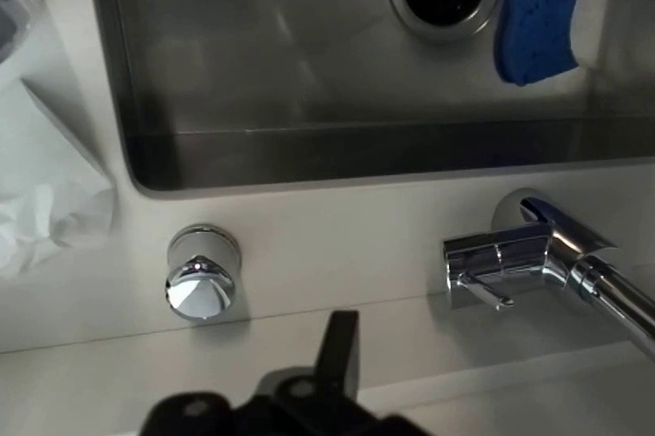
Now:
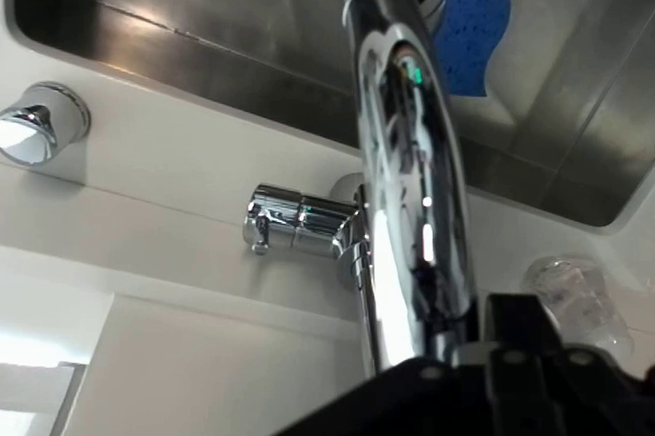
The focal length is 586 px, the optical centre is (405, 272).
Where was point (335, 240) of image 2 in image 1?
[545, 269]
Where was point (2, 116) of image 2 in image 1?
[173, 278]
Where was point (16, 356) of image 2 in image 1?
out of view
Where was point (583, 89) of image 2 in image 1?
out of view
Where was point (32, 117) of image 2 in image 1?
[199, 267]
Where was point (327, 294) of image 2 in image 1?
[539, 330]
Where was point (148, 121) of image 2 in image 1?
[295, 226]
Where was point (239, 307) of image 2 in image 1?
[470, 381]
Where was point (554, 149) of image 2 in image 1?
out of view
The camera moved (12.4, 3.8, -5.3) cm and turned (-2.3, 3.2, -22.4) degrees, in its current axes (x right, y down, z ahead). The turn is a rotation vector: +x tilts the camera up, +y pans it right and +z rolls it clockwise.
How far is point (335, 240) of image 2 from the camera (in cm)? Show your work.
In image 1: (545, 269)
Lens distortion: small
With the camera's turn undone = (545, 269) rotated by (2.3, -3.2, 22.4) degrees = (507, 293)
Shift in x = 507 - 335 = 172 px
Pixels from centre = 507 - 405 = 102 px
Depth = (focal length × move right - pixels from centre × move ahead) / shift = (586 × 12.4 - 102 × (-5.3)) / 172 = (7266.4 - (-540.6)) / 172 = 7807 / 172 = 45.4 cm
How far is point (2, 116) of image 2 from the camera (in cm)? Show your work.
In image 1: (173, 278)
Lens distortion: small
With the camera's turn undone = (173, 278) rotated by (2.3, -3.2, 22.4) degrees = (155, 157)
Shift in x = 155 - 2 = 153 px
Pixels from centre = 155 - 405 = -250 px
Depth = (focal length × move right - pixels from centre × move ahead) / shift = (586 × 12.4 - (-250) × (-5.3)) / 153 = (7266.4 - 1325) / 153 = 5941.4 / 153 = 38.8 cm
